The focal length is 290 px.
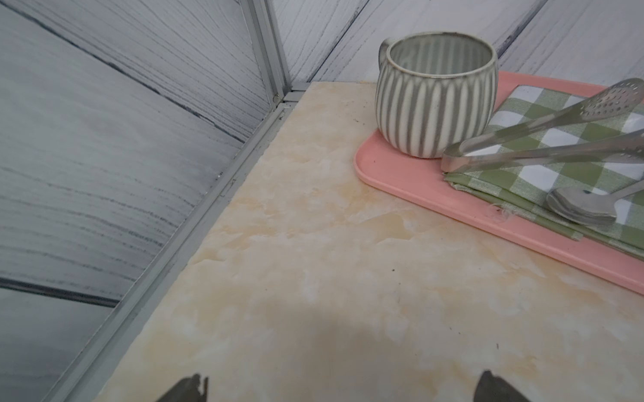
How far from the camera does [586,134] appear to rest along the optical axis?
24.9 cm

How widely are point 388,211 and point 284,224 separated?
8.8 centimetres

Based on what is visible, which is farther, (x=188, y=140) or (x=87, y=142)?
(x=188, y=140)

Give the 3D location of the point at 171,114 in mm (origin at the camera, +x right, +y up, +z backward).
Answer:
(-162, 87, -325)

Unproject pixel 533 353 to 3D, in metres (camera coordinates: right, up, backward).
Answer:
(0.120, -0.081, -0.155)

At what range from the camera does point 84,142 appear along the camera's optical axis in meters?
0.25

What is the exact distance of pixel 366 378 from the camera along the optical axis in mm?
160

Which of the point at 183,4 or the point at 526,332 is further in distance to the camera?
the point at 183,4

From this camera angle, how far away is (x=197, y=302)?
20.9cm

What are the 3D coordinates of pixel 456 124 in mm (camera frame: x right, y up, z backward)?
(109, 58, -236)

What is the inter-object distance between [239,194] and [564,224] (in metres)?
0.26

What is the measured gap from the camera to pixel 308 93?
1.325 ft

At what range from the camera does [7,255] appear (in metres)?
0.21

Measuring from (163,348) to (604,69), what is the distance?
0.51 metres

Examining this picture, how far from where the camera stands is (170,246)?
282 millimetres

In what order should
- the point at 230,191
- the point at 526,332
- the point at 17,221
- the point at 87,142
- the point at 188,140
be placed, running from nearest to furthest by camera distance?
the point at 526,332
the point at 17,221
the point at 87,142
the point at 230,191
the point at 188,140

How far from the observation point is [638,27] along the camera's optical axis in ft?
1.00

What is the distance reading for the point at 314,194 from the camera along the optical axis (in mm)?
266

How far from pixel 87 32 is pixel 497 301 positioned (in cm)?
36.0

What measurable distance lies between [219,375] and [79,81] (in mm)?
242

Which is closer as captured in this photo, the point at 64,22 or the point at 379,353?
the point at 379,353

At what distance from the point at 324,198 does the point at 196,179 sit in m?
0.19

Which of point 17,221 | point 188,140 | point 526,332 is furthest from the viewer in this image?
point 188,140
